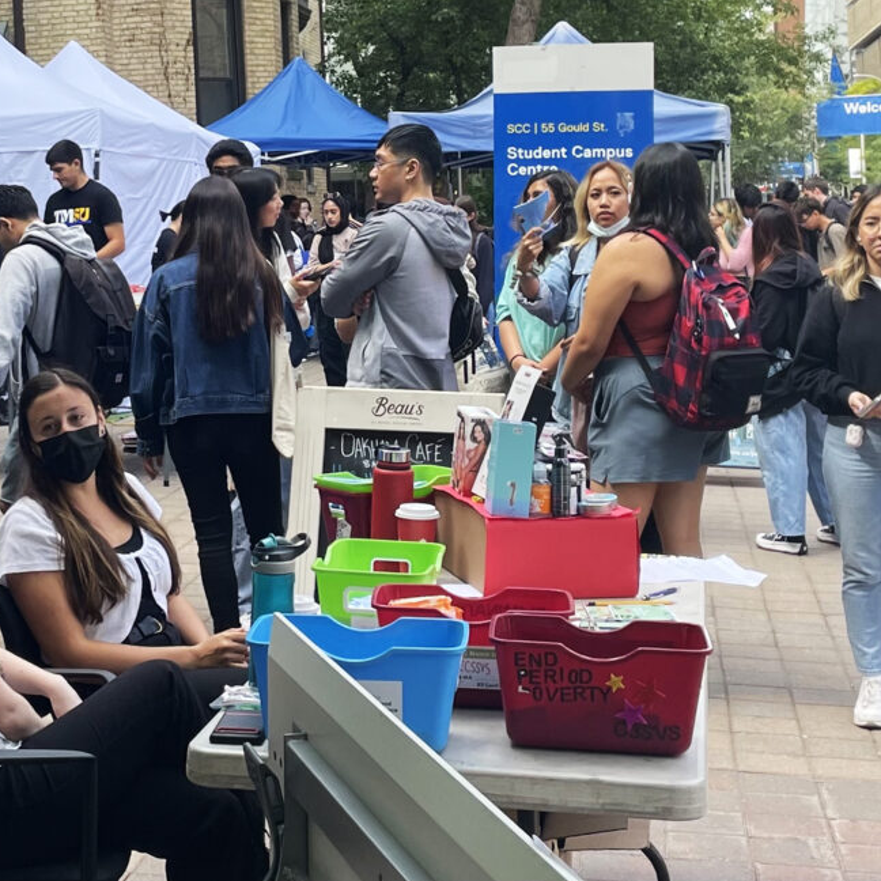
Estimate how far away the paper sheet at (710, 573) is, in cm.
424.2
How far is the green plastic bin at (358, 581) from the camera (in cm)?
342.0
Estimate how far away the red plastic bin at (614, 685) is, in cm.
281.1
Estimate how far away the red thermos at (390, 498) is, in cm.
409.4
